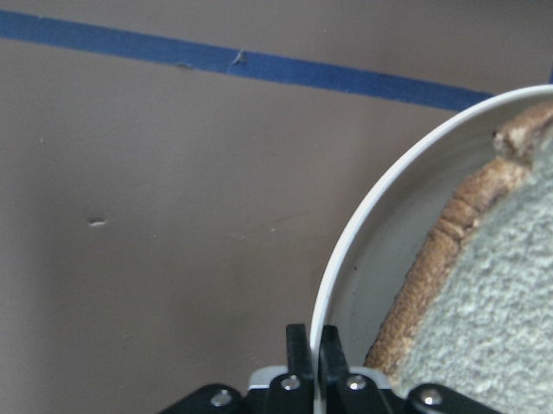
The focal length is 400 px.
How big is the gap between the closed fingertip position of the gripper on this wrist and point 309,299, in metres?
0.041

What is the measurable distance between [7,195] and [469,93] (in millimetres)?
214

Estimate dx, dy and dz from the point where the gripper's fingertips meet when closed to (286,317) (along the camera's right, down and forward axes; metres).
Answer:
(-0.009, -0.002, 0.040)

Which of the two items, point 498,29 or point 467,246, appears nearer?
point 467,246

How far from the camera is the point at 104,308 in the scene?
0.618 ft

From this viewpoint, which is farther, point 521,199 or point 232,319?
point 232,319

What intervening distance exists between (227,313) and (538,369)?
5.50 inches

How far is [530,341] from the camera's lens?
0.167 m

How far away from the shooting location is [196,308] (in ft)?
0.635

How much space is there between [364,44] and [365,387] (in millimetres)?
141

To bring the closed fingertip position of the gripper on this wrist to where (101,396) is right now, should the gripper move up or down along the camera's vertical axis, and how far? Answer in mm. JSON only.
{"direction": "down", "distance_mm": 36}

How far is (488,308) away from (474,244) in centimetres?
2.9

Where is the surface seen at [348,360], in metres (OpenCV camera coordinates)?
(0.028, 0.064, 0.165)

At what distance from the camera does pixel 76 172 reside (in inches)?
6.89

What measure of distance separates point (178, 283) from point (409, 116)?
0.135m

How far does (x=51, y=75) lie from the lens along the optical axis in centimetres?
16.6

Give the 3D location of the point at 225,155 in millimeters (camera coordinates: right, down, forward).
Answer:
(-25, -23, 181)

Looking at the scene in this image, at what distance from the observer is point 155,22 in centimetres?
16.7

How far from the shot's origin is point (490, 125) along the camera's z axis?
6.14 inches

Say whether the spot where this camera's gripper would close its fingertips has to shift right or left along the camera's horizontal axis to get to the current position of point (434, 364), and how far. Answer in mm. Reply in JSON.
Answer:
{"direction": "right", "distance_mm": 50}

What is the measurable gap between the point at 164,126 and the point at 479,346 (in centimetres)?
16.2

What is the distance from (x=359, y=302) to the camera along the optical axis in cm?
16.4

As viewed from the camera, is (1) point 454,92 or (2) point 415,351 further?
(1) point 454,92

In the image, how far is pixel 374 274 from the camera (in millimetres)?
165

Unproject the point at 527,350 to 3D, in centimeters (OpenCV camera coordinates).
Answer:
(10.4, 6.1, 16.7)
